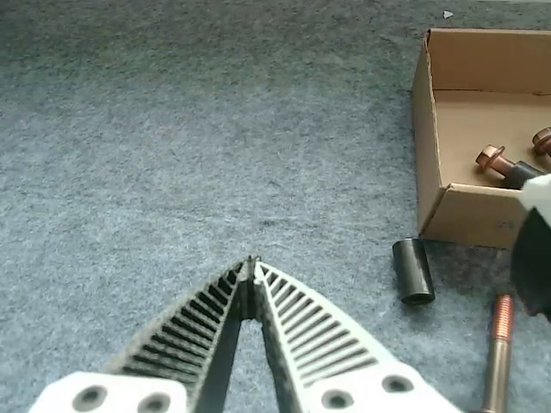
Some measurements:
**Question:** Say how far the box located at (x=430, y=128) is from the loose sleeve located at (x=412, y=271). Report lengths in centimeters. No need to be exact.
**Answer:** 9

**Question:** What's the span of the loose sleeve located at (x=412, y=271) along its longest direction? Report lengths in centimeters. No need to be exact.
**Answer:** 4

